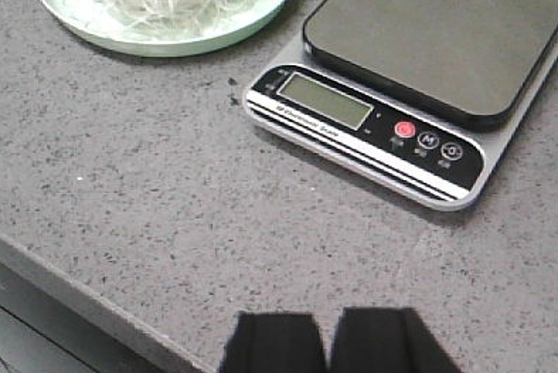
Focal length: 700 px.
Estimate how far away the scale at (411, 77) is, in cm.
42.8
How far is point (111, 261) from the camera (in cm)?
35.7
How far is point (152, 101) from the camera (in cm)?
43.0
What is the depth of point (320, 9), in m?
0.437
